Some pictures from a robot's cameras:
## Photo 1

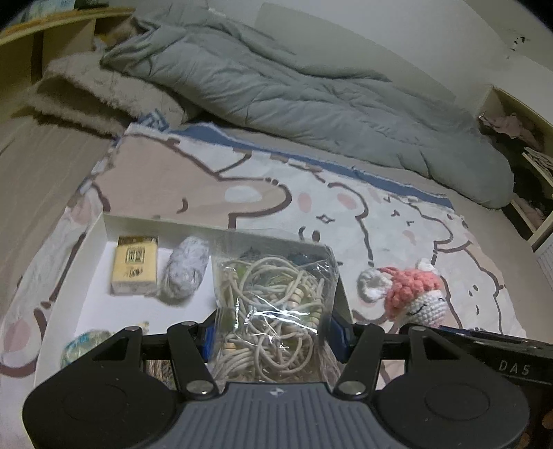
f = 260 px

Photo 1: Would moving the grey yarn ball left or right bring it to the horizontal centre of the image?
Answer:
right
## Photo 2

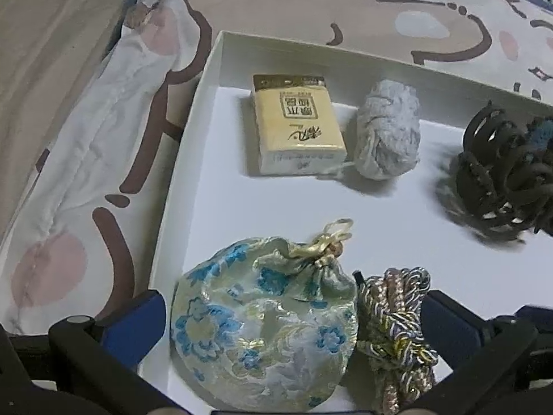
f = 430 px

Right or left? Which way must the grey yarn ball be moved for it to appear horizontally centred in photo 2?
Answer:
left
